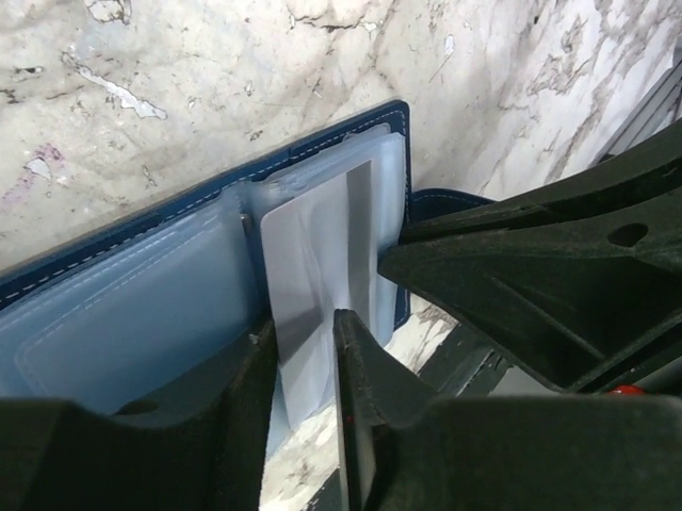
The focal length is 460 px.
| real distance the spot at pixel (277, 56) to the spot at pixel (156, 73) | 3.5 cm |
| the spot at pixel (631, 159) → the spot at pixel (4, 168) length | 16.8 cm |
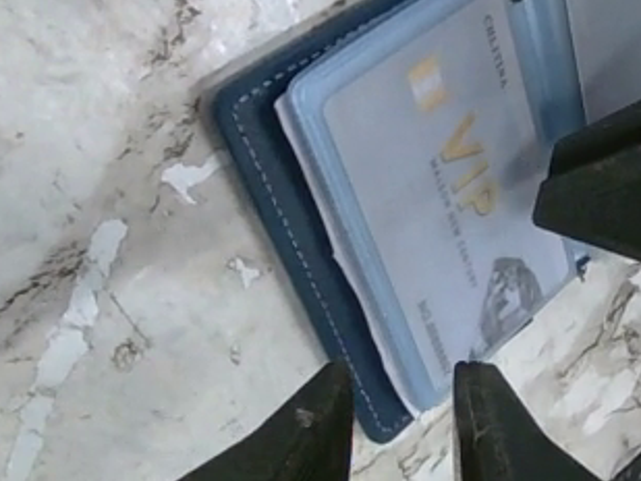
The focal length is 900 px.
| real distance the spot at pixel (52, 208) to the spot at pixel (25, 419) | 4.3 cm |
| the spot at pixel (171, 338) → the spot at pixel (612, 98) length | 12.7 cm |
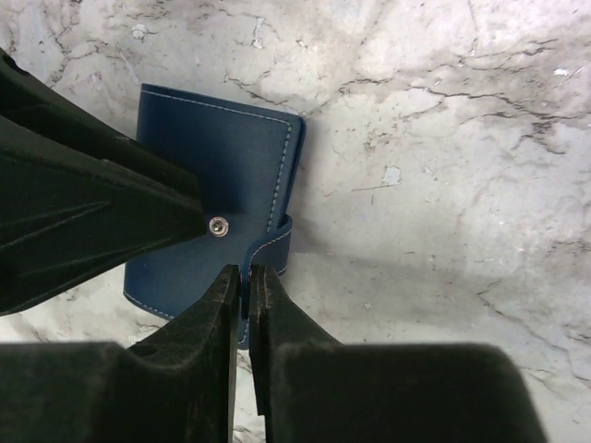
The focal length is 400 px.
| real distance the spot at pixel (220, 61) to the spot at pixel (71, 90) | 8.6 cm |
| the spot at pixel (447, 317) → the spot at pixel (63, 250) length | 15.1 cm |
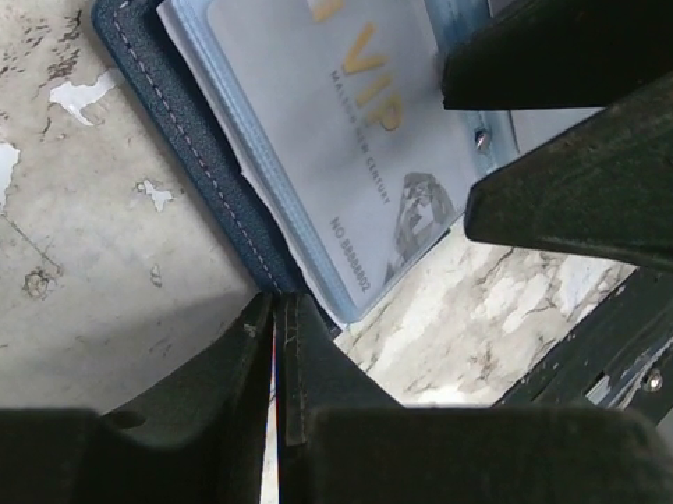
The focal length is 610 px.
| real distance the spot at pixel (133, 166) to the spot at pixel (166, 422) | 6.8 cm |
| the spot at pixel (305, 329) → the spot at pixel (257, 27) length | 6.0 cm |
